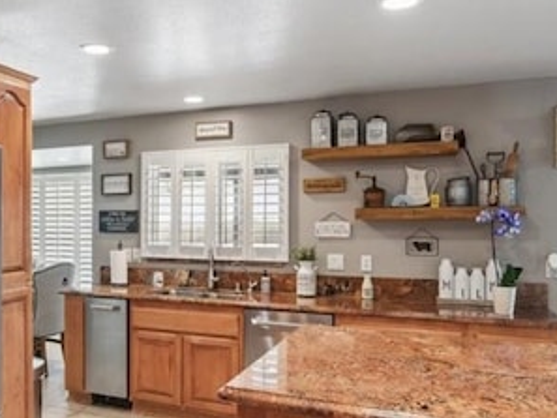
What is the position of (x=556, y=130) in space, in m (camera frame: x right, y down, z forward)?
(1.71, -0.50, 4.06)

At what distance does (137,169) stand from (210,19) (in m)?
2.38

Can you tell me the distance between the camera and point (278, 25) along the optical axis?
271 centimetres

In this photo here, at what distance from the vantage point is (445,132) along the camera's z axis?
13.4 ft

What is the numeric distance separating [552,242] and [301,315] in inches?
67.1

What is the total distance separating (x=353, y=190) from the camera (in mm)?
4333

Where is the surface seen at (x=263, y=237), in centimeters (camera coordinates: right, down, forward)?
(-14, 22, 442)

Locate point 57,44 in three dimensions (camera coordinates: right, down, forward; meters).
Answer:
(-1.15, -0.86, 2.73)

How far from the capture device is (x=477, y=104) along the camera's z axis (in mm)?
4165

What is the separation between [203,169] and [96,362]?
1.76m

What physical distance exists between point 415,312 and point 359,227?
828 millimetres

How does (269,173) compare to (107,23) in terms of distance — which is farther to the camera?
(269,173)

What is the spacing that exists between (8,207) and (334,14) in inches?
69.1

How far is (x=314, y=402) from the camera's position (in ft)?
4.89

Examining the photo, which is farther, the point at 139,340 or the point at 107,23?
the point at 139,340

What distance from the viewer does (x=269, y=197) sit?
441cm

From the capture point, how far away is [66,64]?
310 centimetres

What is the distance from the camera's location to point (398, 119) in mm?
4255

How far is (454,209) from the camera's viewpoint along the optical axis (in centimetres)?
399

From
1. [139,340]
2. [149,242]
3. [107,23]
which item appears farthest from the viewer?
[149,242]

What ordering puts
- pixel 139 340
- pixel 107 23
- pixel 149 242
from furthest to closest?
pixel 149 242, pixel 139 340, pixel 107 23

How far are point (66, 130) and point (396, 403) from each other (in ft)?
14.0

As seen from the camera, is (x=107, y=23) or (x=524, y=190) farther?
(x=524, y=190)
